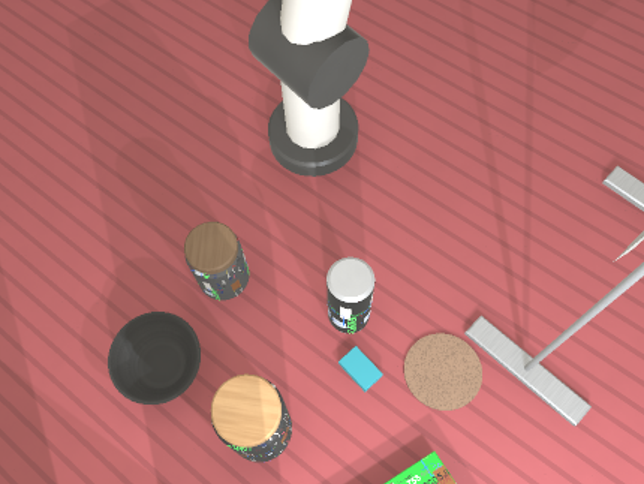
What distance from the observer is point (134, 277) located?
881mm

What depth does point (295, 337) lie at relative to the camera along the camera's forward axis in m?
0.845

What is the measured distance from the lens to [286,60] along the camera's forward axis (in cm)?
74.3

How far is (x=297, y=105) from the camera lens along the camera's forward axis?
827 mm

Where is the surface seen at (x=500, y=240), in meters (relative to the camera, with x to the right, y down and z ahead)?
(0.235, -0.002, 0.892)

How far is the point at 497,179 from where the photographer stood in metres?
0.929

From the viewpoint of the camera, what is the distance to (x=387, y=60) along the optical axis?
1013 mm

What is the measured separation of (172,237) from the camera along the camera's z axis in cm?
90.3

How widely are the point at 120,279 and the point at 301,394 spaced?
289mm

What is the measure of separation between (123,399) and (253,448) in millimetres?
232

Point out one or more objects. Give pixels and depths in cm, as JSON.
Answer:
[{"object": "coaster", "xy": [442, 372], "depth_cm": 82.1}, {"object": "jar", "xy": [252, 417], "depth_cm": 66.4}, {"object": "bowl", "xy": [155, 358], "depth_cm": 83.2}]

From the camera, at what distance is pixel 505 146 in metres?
0.949

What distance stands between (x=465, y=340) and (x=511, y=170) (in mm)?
255

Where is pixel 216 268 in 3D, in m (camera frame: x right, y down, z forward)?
(-0.124, 0.031, 0.768)
